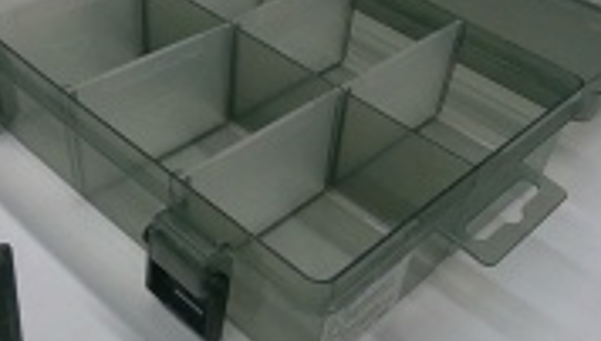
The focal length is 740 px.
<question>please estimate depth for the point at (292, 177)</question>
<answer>22.4 cm</answer>
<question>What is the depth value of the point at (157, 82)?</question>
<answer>23.1 cm</answer>
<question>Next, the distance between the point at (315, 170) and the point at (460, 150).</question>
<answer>6.7 cm</answer>
